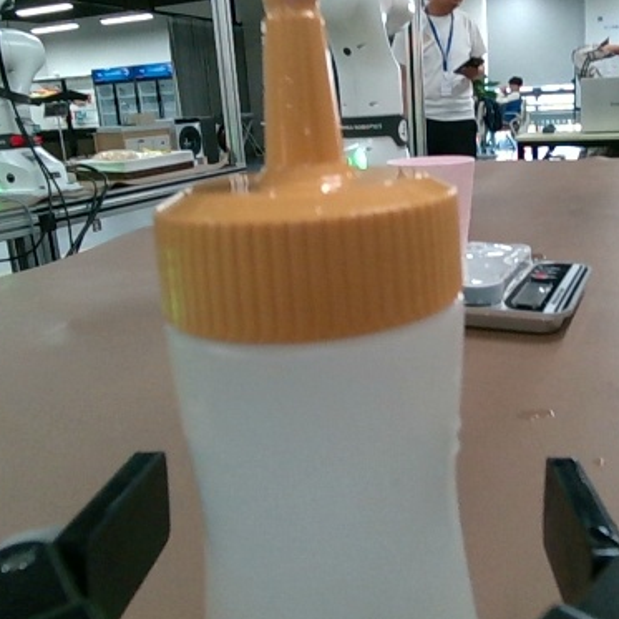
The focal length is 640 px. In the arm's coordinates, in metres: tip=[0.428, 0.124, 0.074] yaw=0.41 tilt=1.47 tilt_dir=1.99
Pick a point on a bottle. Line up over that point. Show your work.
Bottle: at (312, 282)
Spot straight below the gripper: below the image
Error right in the image ≈ 0.002 m
Error up in the image ≈ -0.061 m, ignoring height (the point only appears above the landing spot because of the viewpoint)
Image right, in the arm's axes = (cos(yaw), sin(yaw)) = (cos(0.41), sin(0.41)) = (0.917, 0.399)
Image up, in the arm's axes = (-sin(yaw), cos(yaw)) = (-0.399, 0.917)
Move = error right × image right + error up × image up = 0.002 × (0.917, 0.399) + (-0.061) × (-0.399, 0.917) = (0.026, -0.055) m
New position = tip + move = (0.428, 0.124) + (0.026, -0.055) = (0.454, 0.069) m
Distance to move = √(0.026² + (-0.055)²) = 0.061 m
Lined up to begin with (within 0.02 m)? 0.061 ≥ 0.02, so no
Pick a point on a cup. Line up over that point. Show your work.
Cup: at (457, 170)
Spot straight below the gripper: below the image
Error right in the image ≈ 0.060 m
Error up in the image ≈ 0.375 m
Image right, in the arm's axes = (cos(yaw), sin(yaw)) = (cos(0.41), sin(0.41)) = (0.917, 0.399)
Image up, in the arm's axes = (-sin(yaw), cos(yaw)) = (-0.399, 0.917)
Move = error right × image right + error up × image up = 0.060 × (0.917, 0.399) + 0.375 × (-0.399, 0.917) = (-0.095, 0.368) m
New position = tip + move = (0.428, 0.124) + (-0.095, 0.368) = (0.333, 0.492) m
Distance to move = √((-0.095)² + 0.368²) = 0.380 m
Lined up to begin with (within 0.02 m)? 0.380 ≥ 0.02, so no
